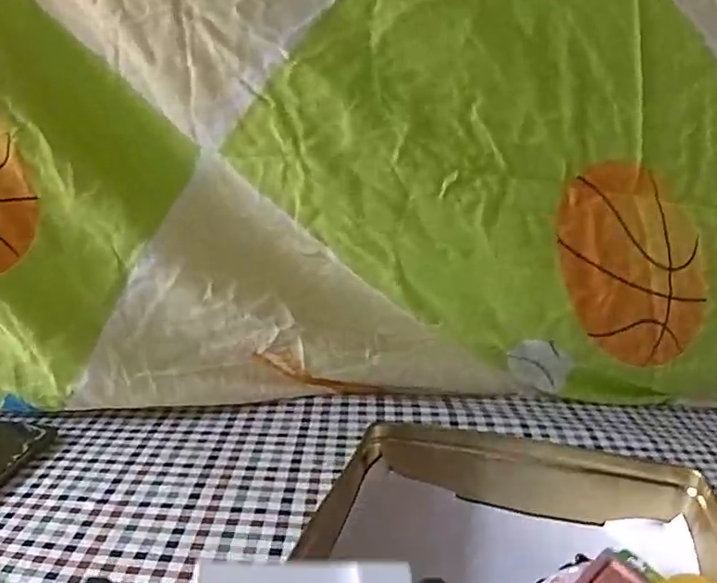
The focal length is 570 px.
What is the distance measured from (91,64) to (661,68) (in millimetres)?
418

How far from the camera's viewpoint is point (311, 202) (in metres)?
0.389

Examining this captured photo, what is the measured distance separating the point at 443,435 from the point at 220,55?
27.7cm

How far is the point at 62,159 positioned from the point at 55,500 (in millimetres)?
235

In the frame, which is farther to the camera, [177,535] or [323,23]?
[323,23]

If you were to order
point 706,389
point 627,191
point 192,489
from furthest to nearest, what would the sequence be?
point 706,389 → point 627,191 → point 192,489

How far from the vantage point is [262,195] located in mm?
389

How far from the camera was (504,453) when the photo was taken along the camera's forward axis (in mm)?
293

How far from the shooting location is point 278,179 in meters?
0.384

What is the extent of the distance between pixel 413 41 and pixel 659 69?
0.196 meters

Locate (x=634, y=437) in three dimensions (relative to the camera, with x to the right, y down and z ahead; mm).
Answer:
(224, 101, 406)

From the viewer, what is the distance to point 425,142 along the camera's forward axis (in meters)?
0.376

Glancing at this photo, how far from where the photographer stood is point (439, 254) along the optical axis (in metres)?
0.402

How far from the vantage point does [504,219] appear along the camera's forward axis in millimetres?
393

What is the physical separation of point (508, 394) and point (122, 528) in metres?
0.321

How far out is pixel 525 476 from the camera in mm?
291

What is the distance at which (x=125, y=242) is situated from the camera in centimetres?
38.1

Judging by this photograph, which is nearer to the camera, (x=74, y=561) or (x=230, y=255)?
(x=74, y=561)

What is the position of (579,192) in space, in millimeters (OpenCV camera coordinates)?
(162, -80, 392)

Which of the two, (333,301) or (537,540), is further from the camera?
(333,301)

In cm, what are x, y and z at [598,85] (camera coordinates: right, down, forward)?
(17.8, -16.1, 37.6)

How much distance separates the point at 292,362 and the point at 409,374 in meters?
0.093

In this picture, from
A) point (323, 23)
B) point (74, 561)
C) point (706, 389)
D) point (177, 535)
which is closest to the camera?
point (74, 561)
